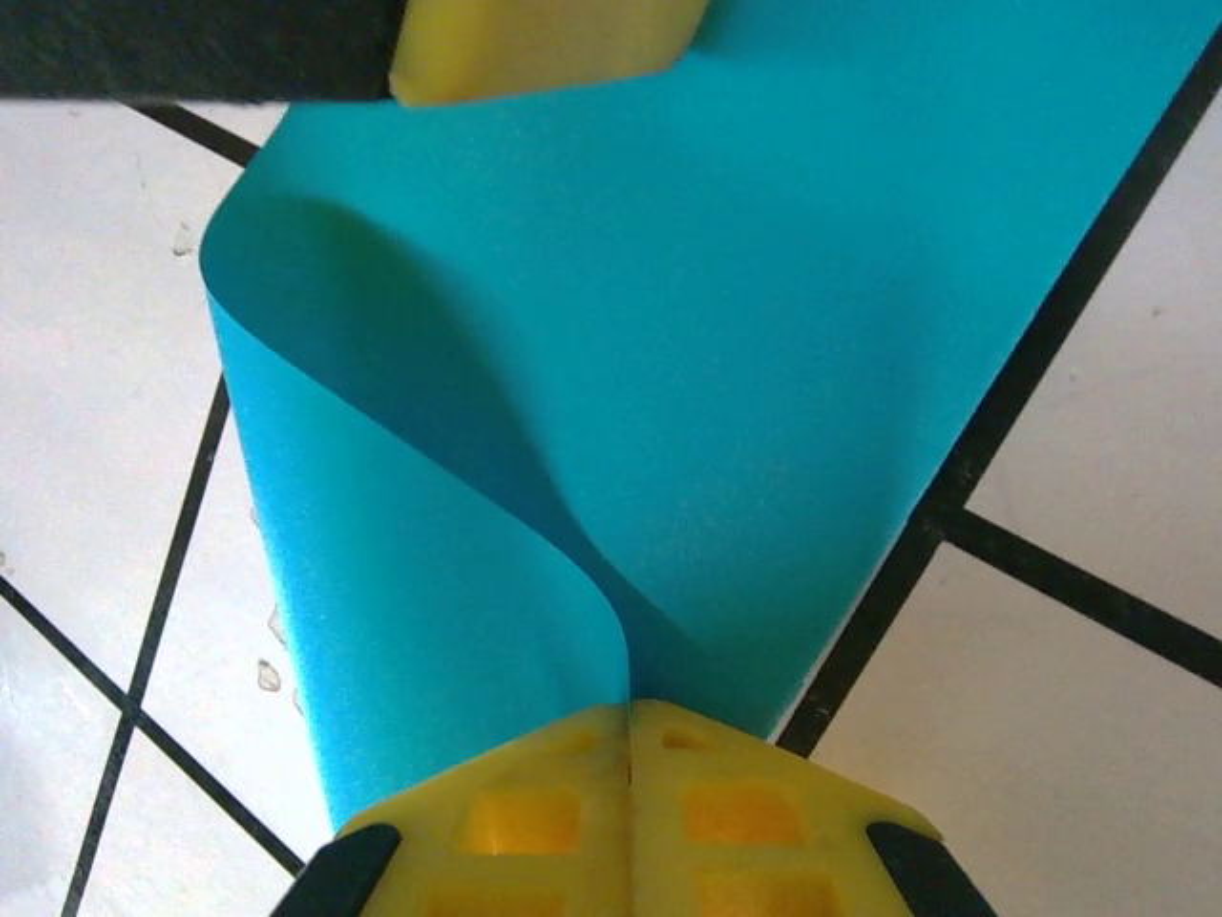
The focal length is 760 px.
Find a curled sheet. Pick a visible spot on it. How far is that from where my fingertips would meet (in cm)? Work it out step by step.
Where the fingertips would meet: at (627, 745), depth ≈ 9.3 cm
Curled sheet: at (604, 371), depth ≈ 8.8 cm
Forward = object depth - fingertip depth = 8.8 - 9.3 = -0.5 cm
Right of the fingertips ≈ -0.3 cm
Down from the fingertips ≈ -4.5 cm
Distance = √(forward² + right² + down²) = √((-0.5)² + (-0.3)² + (-4.5)²) = 4.5 cm
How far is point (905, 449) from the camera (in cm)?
7.7
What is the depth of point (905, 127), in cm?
7.3
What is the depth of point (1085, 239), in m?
0.07
